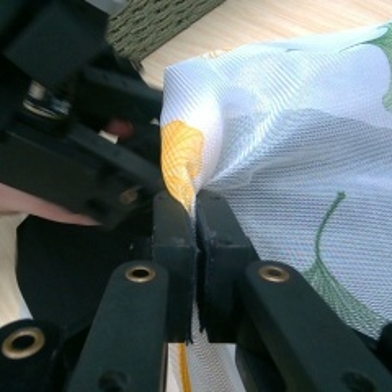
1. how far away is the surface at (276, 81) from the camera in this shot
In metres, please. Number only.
0.177
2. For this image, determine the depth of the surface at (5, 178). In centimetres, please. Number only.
13.5
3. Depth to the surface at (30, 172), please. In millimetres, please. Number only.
135
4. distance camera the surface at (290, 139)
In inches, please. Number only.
6.9
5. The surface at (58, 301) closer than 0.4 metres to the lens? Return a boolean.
True
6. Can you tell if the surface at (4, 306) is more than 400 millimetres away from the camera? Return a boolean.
False
